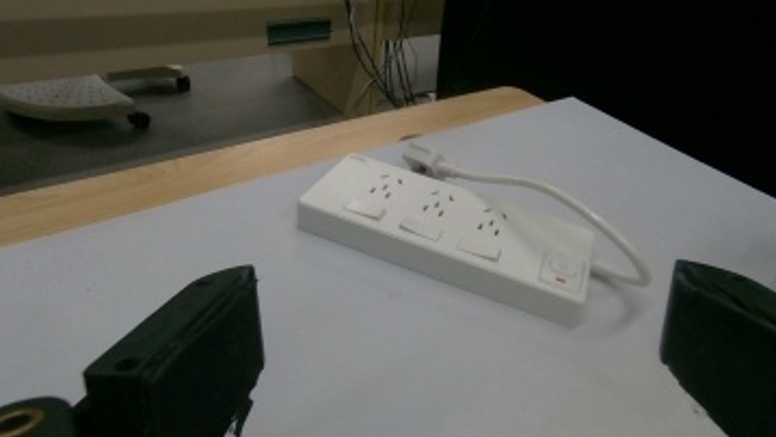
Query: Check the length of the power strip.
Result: 209 millimeters
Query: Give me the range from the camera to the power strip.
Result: 329 millimeters
